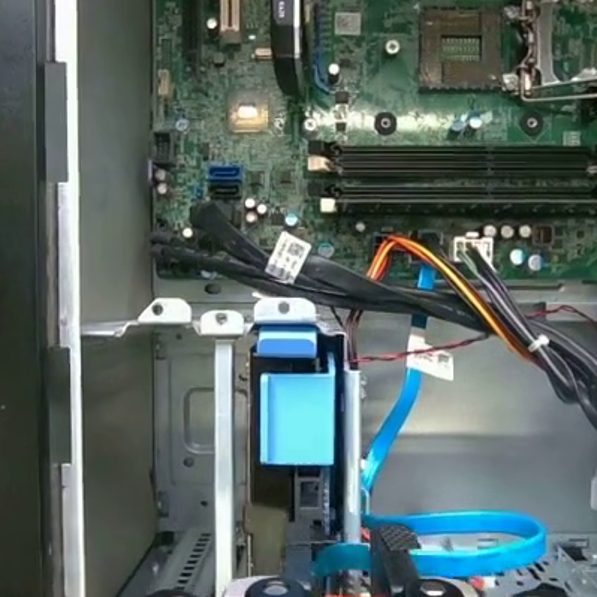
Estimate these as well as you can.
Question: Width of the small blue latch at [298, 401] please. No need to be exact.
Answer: 21 mm

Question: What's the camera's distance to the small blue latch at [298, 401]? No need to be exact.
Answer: 170 mm

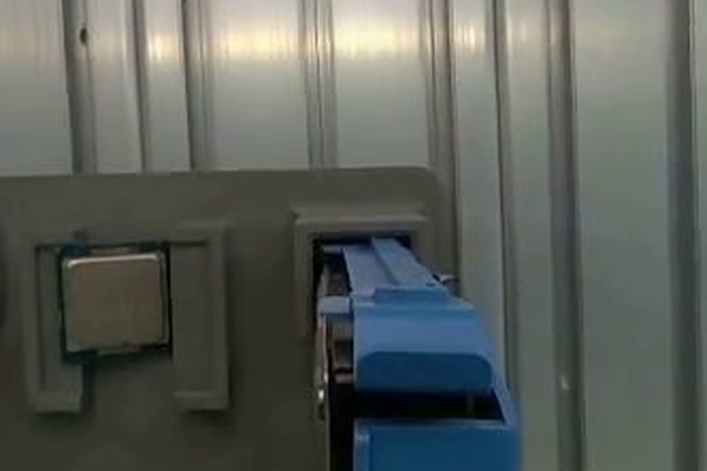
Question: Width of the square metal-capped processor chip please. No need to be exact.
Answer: 33 mm

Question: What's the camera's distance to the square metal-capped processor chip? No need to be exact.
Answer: 269 mm

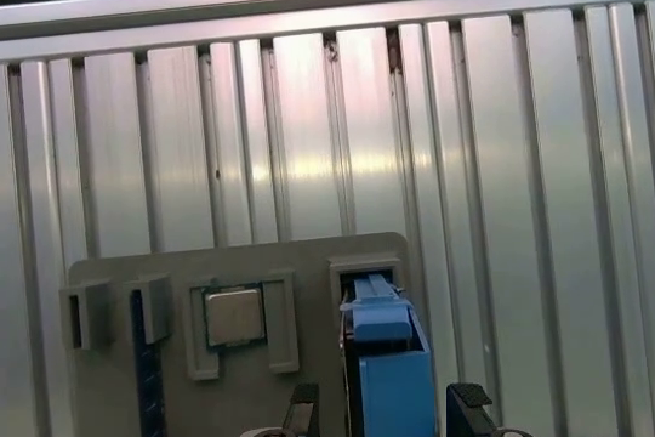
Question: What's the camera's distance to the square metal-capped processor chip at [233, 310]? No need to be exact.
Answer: 280 mm

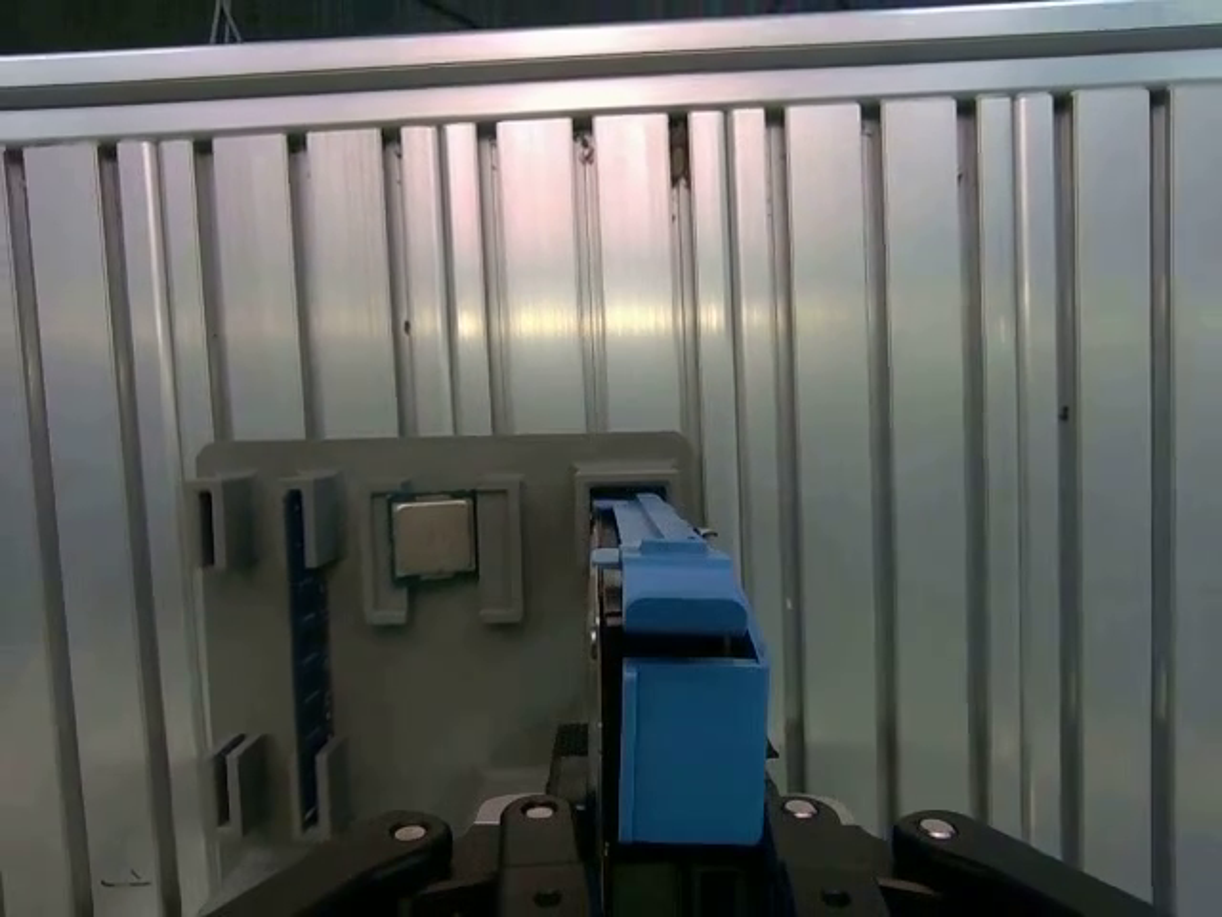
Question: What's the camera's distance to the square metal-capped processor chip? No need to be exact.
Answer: 306 mm

